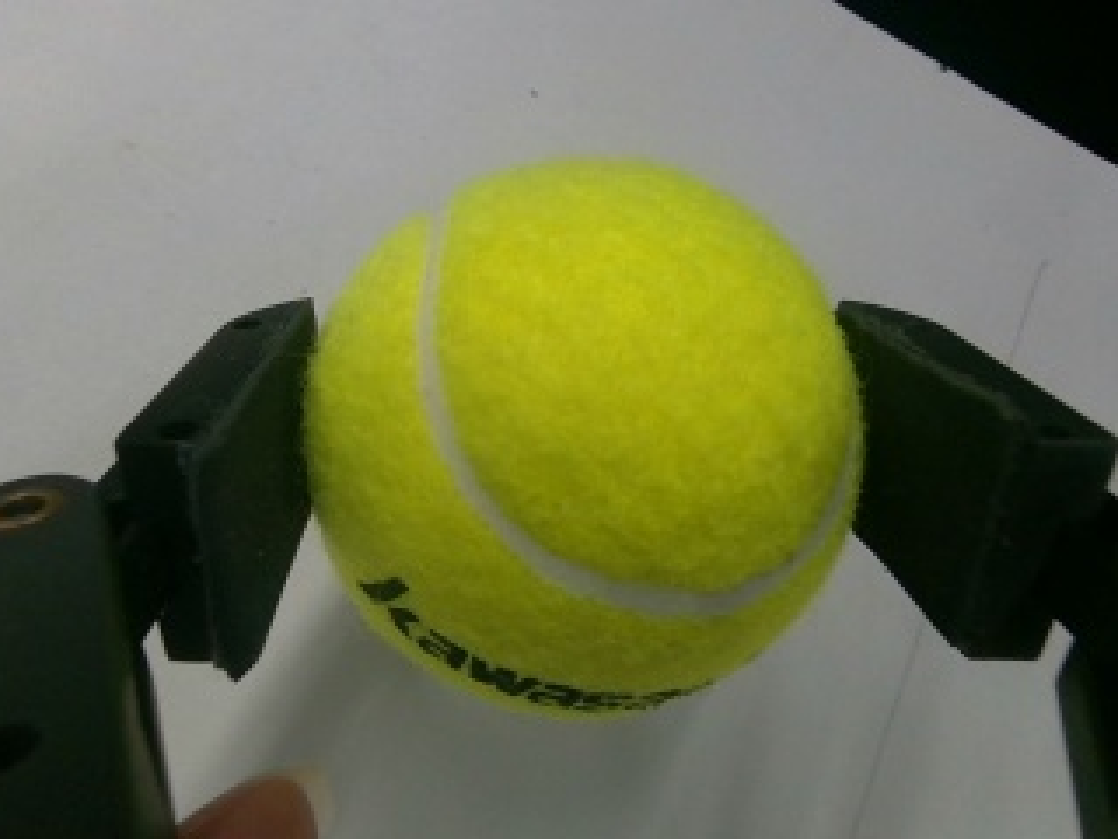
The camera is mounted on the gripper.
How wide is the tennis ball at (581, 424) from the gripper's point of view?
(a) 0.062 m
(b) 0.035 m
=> a
